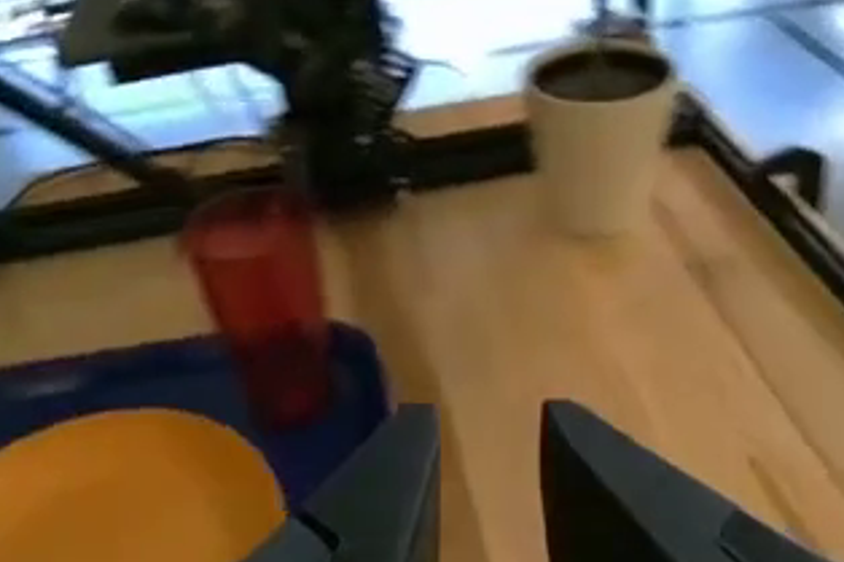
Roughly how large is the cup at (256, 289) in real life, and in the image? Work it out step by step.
Physical size ≈ 17.0 cm
Opposite edges: (242, 193), (276, 427)
Size in pixels = √((276 - 242)² + (427 - 193)²) = 236 px
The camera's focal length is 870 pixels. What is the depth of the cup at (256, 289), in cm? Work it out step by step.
Depth = focal length × physical size / size in pixels = 870 × 17.0 / 236 = 62.7 cm
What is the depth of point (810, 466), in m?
0.561
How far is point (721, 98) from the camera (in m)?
2.864
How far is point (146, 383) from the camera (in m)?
0.692
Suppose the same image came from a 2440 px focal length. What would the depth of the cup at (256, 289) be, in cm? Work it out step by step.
Depth = focal length × physical size / size in pixels = 2440 × 17.0 / 236 = 175.8 cm
